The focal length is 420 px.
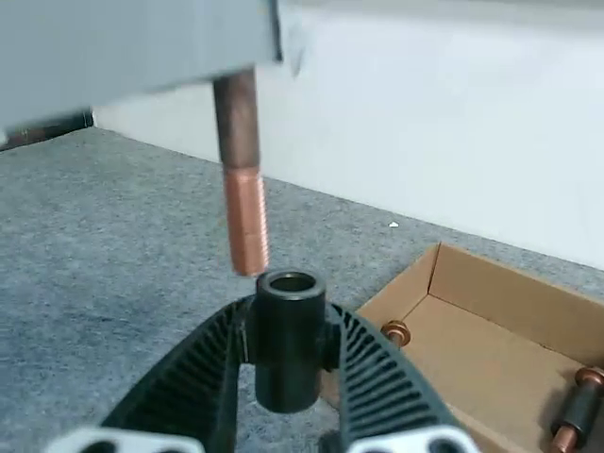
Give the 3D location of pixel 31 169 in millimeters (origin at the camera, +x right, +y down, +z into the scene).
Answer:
(-372, -76, 565)

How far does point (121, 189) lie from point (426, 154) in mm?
363

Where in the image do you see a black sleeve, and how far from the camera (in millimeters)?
[287,354], 111 millimeters

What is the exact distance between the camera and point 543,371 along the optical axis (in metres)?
0.29

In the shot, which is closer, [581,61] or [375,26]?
[581,61]

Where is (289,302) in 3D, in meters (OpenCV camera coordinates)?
(-0.006, 0.019, 0.107)

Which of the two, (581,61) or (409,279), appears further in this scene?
(581,61)

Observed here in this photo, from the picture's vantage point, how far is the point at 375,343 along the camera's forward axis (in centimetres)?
10.3

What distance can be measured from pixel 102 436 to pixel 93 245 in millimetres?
380

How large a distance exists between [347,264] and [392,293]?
0.10 metres

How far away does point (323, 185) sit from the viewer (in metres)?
0.55

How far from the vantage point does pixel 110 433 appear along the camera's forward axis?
0.233 ft

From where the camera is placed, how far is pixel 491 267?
320 millimetres

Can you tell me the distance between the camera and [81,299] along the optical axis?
33.7 cm

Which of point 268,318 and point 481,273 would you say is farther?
point 481,273

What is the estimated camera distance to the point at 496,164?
43.3cm

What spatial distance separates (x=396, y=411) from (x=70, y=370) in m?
0.26

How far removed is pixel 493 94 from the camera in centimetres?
40.9
